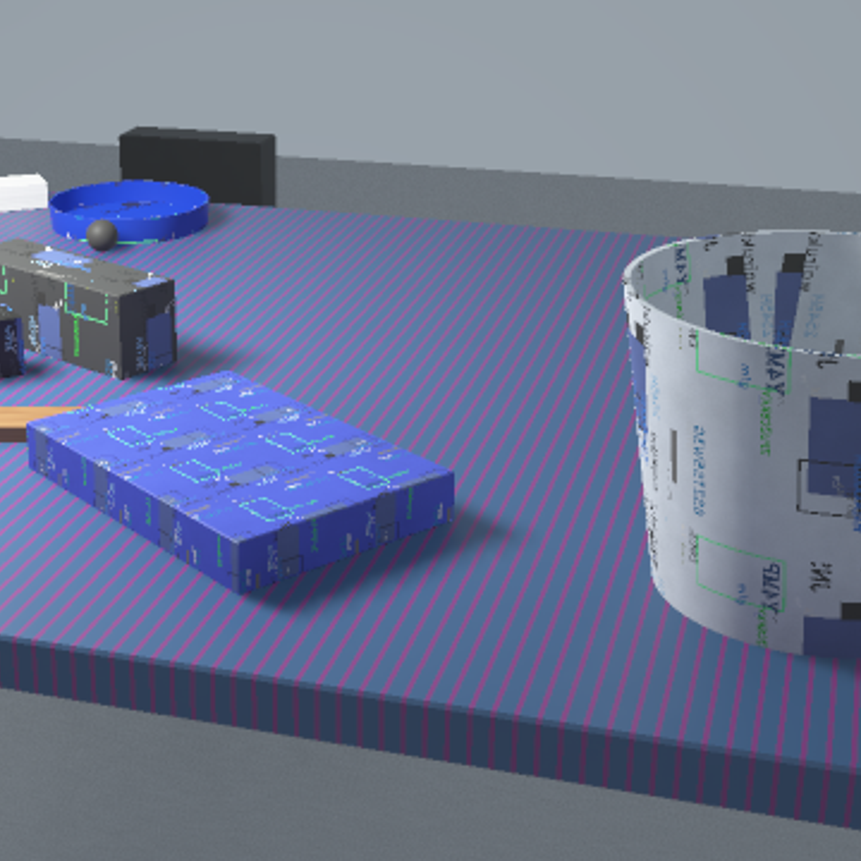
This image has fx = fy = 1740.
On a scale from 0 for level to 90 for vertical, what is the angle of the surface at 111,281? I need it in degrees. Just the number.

1

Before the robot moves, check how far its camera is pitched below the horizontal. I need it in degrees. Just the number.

22

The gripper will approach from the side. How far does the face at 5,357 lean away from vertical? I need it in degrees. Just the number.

0

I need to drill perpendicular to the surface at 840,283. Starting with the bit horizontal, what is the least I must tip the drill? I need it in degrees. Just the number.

9

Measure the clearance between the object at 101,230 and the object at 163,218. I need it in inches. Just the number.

0.3

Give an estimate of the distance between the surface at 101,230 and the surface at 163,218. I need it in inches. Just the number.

2.5

